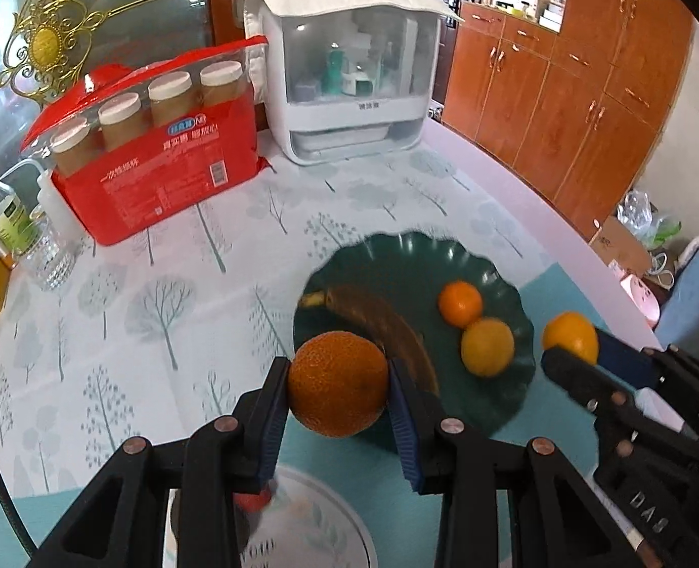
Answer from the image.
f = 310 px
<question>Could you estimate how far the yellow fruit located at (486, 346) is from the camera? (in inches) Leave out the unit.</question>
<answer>9.9</answer>
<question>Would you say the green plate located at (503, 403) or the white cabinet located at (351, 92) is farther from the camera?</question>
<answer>white cabinet</answer>
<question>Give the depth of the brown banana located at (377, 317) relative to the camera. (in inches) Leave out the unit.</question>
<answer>10.6</answer>
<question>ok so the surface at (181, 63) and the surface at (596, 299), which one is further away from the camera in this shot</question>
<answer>surface at (596, 299)</answer>
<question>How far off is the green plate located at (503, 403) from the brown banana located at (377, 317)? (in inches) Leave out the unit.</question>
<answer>5.7</answer>
